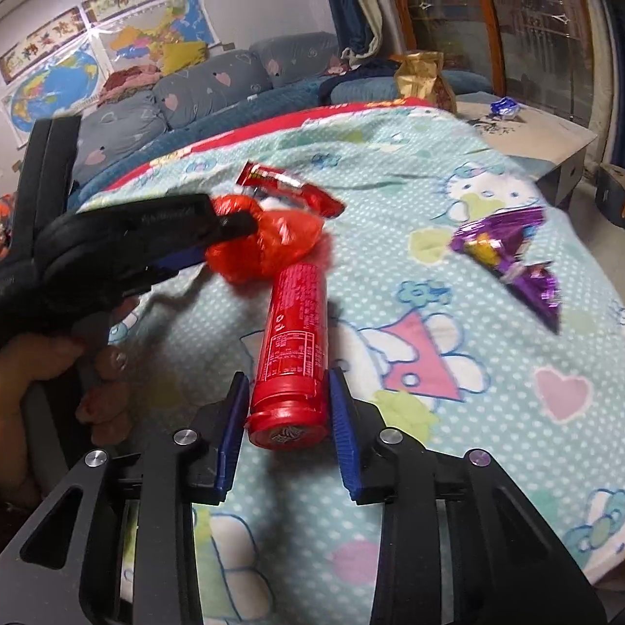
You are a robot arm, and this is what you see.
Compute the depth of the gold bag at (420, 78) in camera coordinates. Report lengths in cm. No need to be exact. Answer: 65 centimetres
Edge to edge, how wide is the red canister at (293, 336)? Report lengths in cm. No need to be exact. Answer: 3 centimetres
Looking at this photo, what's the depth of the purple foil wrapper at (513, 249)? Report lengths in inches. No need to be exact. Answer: 5 inches
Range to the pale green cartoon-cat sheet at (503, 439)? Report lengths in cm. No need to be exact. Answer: 9 centimetres
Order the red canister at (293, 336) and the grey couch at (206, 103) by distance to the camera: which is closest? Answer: the red canister
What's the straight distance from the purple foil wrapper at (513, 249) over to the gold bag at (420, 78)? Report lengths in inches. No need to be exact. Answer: 36 inches
